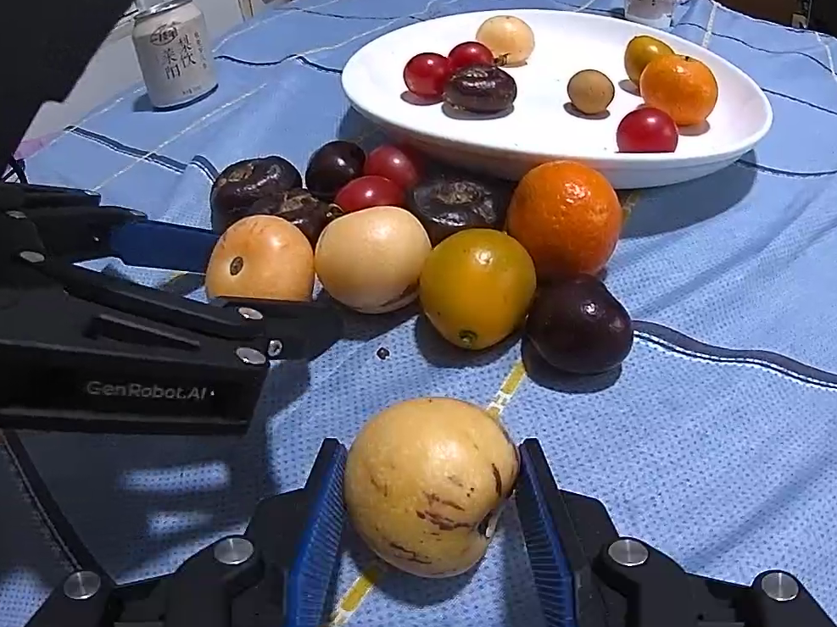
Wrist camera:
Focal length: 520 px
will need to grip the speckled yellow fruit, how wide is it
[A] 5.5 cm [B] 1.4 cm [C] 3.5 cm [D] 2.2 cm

[C] 3.5 cm

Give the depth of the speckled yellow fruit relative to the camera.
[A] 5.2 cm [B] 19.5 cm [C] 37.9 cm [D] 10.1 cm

[D] 10.1 cm

